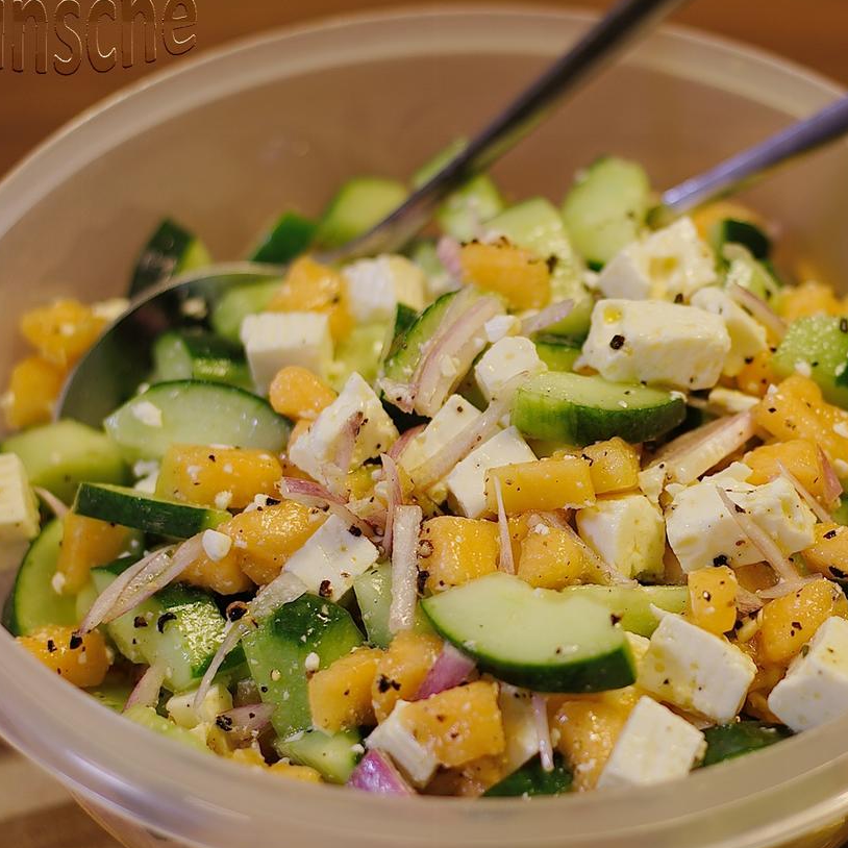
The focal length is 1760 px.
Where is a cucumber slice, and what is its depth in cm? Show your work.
Location: (533, 636)
Edge pixels: (423, 601), (633, 666)
Span in the image = √((633 - 423)² + (666 - 601)²) = 220 px
Actual span ≈ 3.8 cm
Distance = focal length × actual span / span in the image = 1760 × 3.8 / 220 = 30.4 cm
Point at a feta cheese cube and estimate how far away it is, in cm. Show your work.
Location: (722, 528)
Edge pixels: (667, 528), (813, 513)
Span in the image = √((813 - 667)² + (528 - 513)²) = 147 px
Actual span ≈ 2.7 cm
Distance = focal length × actual span / span in the image = 1760 × 2.7 / 147 = 32.3 cm
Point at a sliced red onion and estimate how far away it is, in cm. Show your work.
Location: (404, 567)
Edge pixels: (400, 631), (409, 504)
Span in the image = √((409 - 400)² + (631 - 504)²) = 127 px
Actual span ≈ 2.3 cm
Distance = focal length × actual span / span in the image = 1760 × 2.3 / 127 = 31.9 cm
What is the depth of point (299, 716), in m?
0.318
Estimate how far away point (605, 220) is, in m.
0.397
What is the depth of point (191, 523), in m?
0.332
